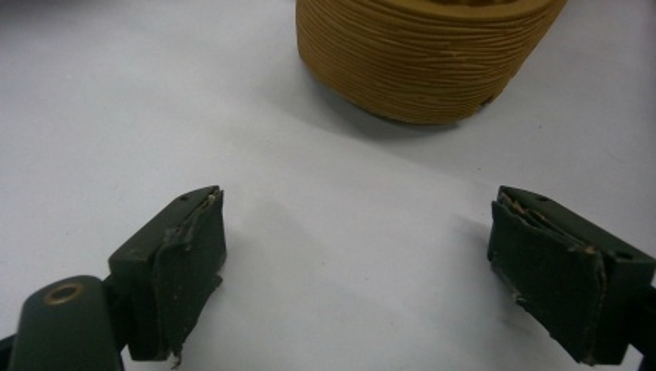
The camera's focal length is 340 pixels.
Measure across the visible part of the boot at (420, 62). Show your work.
True span ≈ 7.4 cm
Edge pixels: (305, 62), (523, 62)
Span in the image = 523 - 305 = 218 px
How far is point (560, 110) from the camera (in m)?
0.130
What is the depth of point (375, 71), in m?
0.103
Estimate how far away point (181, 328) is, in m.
0.064
